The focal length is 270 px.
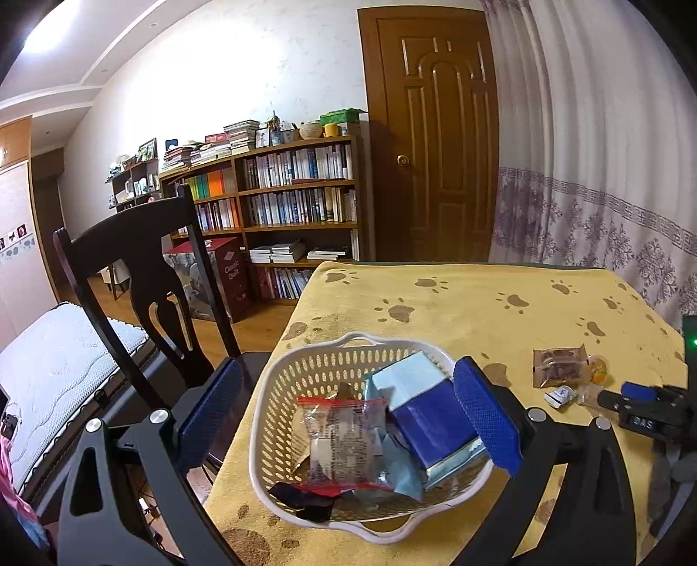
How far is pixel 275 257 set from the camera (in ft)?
5.815

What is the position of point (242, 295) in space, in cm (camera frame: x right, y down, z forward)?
(-73.8, 7.7, 182.7)

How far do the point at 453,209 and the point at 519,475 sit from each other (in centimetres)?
176.4

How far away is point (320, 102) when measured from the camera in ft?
4.760

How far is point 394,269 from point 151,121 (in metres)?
2.768

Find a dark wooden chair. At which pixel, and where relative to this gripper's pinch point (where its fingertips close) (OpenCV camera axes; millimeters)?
(143, 278), offset (-463, -49, 357)

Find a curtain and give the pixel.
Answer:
(589, 173)

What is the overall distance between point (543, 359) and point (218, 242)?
5.954ft

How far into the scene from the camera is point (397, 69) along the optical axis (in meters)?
1.249

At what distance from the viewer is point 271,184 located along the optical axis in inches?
63.53

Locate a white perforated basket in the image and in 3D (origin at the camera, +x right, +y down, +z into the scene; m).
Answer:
(304, 383), at (-0.039, 0.095, 0.243)

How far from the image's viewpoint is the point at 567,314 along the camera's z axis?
13.96 inches

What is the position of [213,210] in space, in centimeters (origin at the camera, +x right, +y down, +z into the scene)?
(-99.4, -56.5, 179.0)

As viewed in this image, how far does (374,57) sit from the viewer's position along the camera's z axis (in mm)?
1231

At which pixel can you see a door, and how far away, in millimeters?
(436,139), 1422 millimeters

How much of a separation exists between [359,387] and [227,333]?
63.7 cm

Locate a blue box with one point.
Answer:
(430,414)

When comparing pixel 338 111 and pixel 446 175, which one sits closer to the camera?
pixel 338 111

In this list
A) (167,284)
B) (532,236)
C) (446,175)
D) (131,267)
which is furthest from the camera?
(446,175)

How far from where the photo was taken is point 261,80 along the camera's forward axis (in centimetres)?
142.9

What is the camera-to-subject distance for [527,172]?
41.26 inches

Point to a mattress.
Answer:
[56,347]

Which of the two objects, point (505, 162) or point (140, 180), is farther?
point (140, 180)
